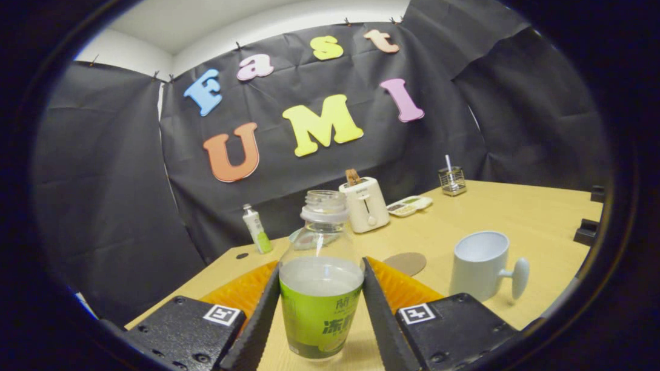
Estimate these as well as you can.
Let me know the depth of the spot at pixel (287, 65).

88.3 centimeters

Work out how far the spot at pixel (310, 246) is from the spot at pixel (287, 65).

114.7 centimeters

How far does the spot at pixel (210, 110) sit from the spot at pixel (434, 92)?

129.3 centimeters

How far off is the spot at pixel (268, 67) from the spot at pixel (212, 205)?

92.0 centimeters

What's the depth to the spot at pixel (268, 67)?

87.8 centimeters

Guess how far the spot at pixel (212, 205) is from the lens.

82.1 centimeters

Need the farther of the spot at pixel (310, 246) and the spot at pixel (434, 92) from the camera.

the spot at pixel (434, 92)

From the camera, how far is the spot at pixel (249, 165)?

86.5 centimeters

